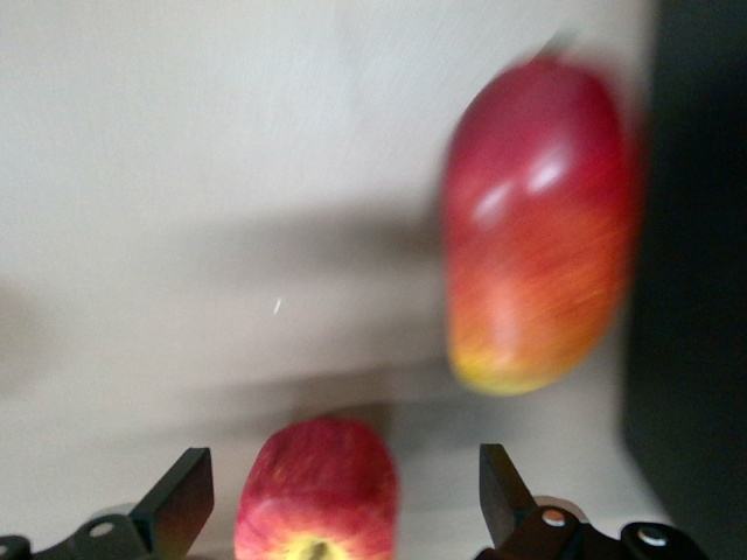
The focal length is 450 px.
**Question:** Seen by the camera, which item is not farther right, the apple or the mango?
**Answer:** the apple

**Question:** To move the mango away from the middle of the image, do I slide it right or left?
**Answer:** right

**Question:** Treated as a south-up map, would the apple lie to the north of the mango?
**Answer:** yes

